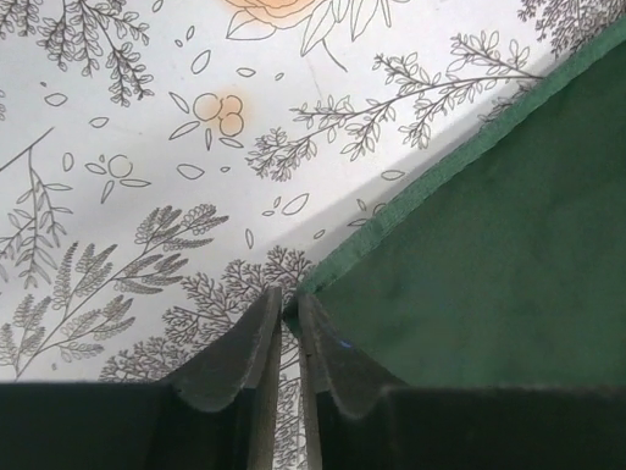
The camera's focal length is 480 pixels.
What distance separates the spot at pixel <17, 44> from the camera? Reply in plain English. The spot at pixel <17, 44> appears at a camera distance of 0.150 m.
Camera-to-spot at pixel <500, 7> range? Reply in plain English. In camera coordinates, the spot at pixel <500, 7> has a depth of 0.161 m.
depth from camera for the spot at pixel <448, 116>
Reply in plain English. The distance from the camera to the spot at pixel <448, 116> is 0.169 m.
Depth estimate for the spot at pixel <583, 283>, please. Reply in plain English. Seen from the camera, the spot at pixel <583, 283> lies at a depth of 0.169 m.
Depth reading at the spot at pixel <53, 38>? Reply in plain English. The spot at pixel <53, 38> appears at a camera distance of 0.150 m.
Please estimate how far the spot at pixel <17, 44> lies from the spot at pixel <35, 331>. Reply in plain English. The vector from the spot at pixel <17, 44> to the spot at pixel <35, 331> has a length of 0.103 m.
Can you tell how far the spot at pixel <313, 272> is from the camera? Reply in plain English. The spot at pixel <313, 272> appears at a camera distance of 0.173 m.
